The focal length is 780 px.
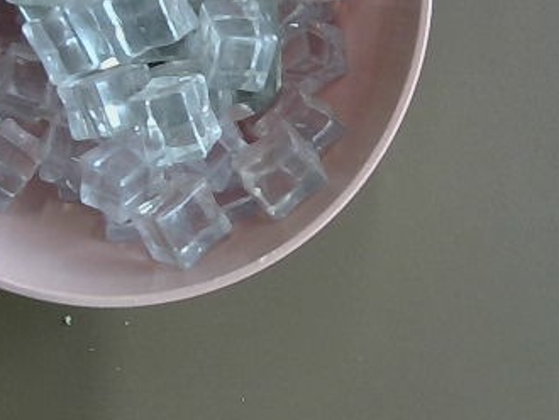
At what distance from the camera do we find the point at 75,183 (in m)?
0.283

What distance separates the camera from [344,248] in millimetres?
351

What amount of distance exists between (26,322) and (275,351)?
0.363 feet

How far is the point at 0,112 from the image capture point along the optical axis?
0.914 ft

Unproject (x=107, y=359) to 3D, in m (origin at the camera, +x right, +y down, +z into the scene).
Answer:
(-0.076, 0.066, 0.350)

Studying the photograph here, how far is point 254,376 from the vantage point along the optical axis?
356 millimetres

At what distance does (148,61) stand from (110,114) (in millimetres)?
21

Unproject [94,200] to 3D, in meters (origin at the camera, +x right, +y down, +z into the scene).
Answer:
(-0.065, -0.003, 0.271)

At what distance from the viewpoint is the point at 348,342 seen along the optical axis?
0.356 m

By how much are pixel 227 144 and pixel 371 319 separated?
0.129 metres

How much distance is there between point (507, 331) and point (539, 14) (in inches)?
5.56

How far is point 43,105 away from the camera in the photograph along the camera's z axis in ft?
0.914

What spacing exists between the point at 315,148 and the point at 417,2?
0.061 metres

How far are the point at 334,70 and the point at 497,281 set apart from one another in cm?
13.0

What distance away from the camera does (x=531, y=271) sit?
0.357m

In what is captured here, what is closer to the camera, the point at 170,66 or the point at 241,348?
the point at 170,66

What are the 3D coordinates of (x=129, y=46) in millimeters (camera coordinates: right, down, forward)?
(-48, -52, 246)

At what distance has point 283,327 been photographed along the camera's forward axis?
0.354 m

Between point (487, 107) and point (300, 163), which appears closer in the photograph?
point (300, 163)

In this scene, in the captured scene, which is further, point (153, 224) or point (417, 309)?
point (417, 309)

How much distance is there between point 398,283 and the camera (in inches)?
13.94
